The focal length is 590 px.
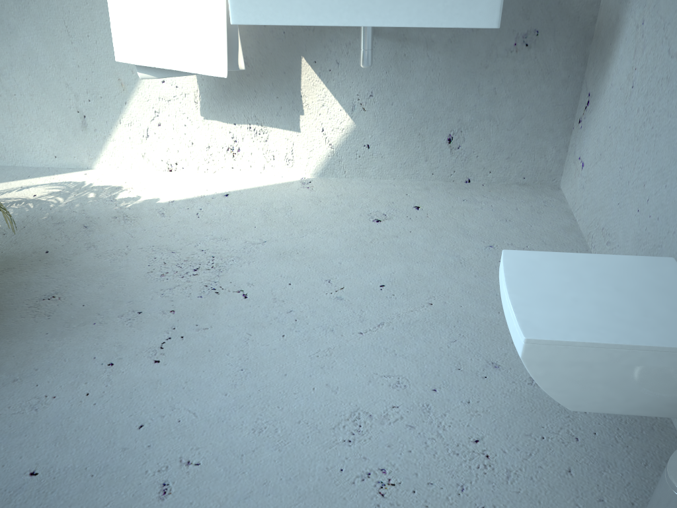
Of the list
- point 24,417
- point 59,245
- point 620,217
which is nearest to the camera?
point 24,417

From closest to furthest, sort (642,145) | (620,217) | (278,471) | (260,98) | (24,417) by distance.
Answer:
(278,471)
(24,417)
(642,145)
(620,217)
(260,98)

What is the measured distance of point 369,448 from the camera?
4.28 ft

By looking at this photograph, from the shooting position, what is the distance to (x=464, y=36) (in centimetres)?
210

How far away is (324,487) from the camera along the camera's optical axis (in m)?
1.22

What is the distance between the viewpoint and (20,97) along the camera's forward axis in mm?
2393

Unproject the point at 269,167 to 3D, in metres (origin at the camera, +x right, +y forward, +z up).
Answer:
(-0.29, 2.45, 0.36)

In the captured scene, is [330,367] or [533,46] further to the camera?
[533,46]

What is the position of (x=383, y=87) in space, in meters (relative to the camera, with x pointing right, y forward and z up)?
(0.17, 2.22, 0.63)

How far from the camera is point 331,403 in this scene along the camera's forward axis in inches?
55.8

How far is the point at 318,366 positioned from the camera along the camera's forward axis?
1.52 metres

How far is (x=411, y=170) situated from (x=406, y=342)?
1.00m

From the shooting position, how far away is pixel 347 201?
2.28 metres

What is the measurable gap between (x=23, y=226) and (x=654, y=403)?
6.76ft

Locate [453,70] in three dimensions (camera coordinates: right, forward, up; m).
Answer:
(0.42, 2.16, 0.68)

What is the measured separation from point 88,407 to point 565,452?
3.64ft

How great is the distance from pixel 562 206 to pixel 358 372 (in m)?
1.19

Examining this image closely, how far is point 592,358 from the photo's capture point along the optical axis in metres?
1.02

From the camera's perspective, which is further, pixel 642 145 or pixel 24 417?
pixel 642 145

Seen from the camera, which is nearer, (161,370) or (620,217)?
(161,370)

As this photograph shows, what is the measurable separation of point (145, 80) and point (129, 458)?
1549mm

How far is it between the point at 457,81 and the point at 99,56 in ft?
4.51

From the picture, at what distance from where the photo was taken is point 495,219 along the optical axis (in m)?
2.15
